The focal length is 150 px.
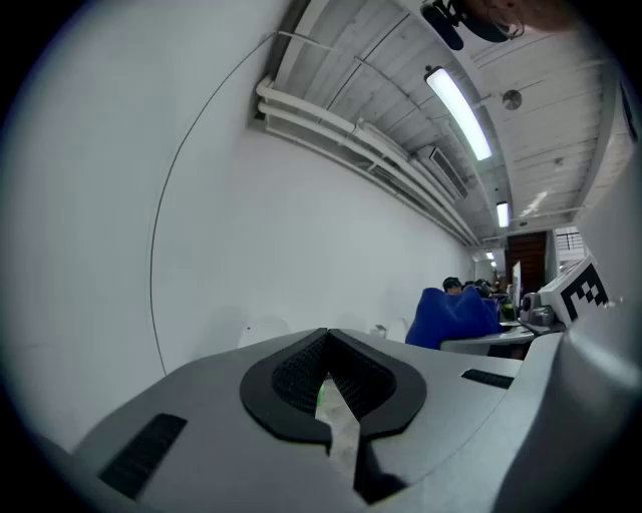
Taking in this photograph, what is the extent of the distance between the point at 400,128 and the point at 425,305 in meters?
2.31

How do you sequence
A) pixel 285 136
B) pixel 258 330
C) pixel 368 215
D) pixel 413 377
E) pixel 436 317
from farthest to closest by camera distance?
1. pixel 368 215
2. pixel 285 136
3. pixel 258 330
4. pixel 436 317
5. pixel 413 377

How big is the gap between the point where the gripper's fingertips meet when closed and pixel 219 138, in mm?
1278

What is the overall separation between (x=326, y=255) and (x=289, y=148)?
51.29 inches

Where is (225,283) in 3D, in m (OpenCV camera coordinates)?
(-0.817, 0.224, 1.113)

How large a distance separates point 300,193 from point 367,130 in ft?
3.43

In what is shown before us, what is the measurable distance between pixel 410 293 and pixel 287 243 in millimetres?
2111

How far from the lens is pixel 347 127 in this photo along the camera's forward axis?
126.4 cm

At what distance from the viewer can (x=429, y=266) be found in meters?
2.69

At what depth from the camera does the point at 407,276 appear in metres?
2.27

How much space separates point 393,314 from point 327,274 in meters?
1.27

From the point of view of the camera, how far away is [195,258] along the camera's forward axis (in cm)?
100.5

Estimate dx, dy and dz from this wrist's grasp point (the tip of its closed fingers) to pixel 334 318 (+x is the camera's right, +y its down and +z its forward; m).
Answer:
(0.103, 0.619, 1.454)

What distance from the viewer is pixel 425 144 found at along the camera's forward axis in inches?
62.75

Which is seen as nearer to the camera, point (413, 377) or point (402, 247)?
point (413, 377)

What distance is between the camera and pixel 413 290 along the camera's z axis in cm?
233.0

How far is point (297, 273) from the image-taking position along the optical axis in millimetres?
1420

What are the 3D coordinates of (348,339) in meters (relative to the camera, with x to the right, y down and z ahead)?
(0.016, 0.054, 0.090)

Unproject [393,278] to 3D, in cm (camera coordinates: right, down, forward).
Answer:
(101.3, 32.2, 208.6)

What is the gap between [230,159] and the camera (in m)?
1.19

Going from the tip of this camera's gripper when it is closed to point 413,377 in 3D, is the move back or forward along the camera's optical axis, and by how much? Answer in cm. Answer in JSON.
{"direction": "back", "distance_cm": 6.1}

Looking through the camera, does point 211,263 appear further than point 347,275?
No

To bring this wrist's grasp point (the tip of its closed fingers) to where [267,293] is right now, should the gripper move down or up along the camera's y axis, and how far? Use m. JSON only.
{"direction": "down", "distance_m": 0.275}

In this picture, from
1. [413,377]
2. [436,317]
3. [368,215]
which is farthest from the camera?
[368,215]

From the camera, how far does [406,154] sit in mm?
1741

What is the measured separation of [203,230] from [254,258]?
19.54 inches

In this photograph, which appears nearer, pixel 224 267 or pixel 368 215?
pixel 224 267
